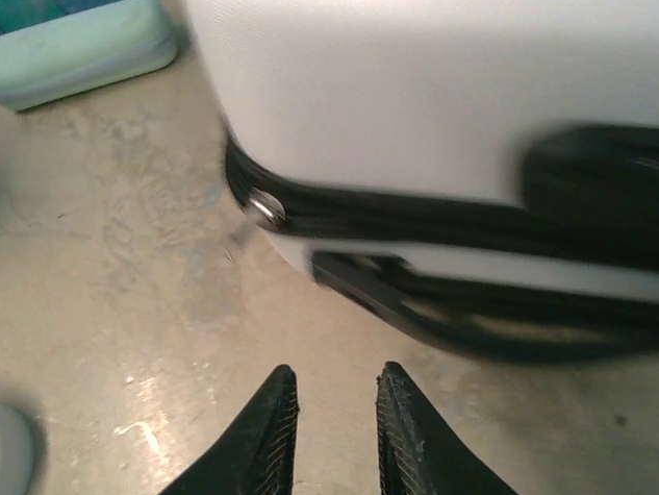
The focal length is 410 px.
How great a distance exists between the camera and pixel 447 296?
21.4 centimetres

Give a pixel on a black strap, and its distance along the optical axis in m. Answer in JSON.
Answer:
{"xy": [466, 340], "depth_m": 0.211}

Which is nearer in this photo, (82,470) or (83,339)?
(82,470)

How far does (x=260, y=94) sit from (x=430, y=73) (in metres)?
0.057

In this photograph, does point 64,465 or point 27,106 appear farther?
point 27,106

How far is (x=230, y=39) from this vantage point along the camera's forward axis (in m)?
0.126

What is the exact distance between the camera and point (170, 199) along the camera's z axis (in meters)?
0.320

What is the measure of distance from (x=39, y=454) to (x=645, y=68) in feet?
1.081

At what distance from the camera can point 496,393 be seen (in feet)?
0.743

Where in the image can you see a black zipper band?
(414, 222)

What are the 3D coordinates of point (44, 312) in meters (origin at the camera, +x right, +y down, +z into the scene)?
(-0.200, 0.045, 0.284)

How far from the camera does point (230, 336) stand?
26.0 cm

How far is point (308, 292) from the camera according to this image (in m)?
0.268

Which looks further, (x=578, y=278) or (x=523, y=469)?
(x=523, y=469)

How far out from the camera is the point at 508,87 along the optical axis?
0.114 meters

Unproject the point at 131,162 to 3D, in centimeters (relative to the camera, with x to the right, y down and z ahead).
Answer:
(-16.7, -7.2, 34.4)

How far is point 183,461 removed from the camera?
0.228m

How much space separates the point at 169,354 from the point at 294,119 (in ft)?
0.605

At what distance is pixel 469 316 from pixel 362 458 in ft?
0.315
